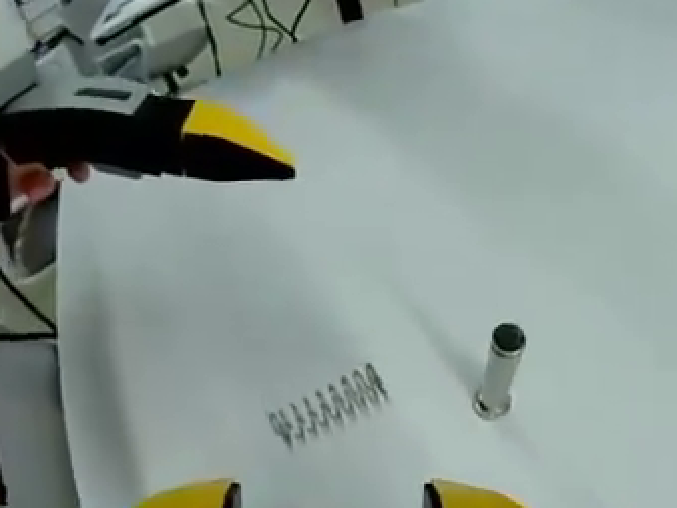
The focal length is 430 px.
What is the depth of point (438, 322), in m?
0.20
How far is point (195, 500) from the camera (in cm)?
9.2
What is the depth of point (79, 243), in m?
0.32
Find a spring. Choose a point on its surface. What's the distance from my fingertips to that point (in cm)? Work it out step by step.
Where the fingertips would meet: at (330, 495), depth ≈ 12.5 cm
Spring: at (324, 410), depth ≈ 18.7 cm
Ahead = object depth − fingertip depth = 18.7 − 12.5 = 6.2 cm
Right of the fingertips ≈ -0.1 cm
Down from the fingertips ≈ -1.2 cm
Distance = √(ahead² + right² + down²) = √(6.2² + (-0.1)² + (-1.2)²) = 6.3 cm
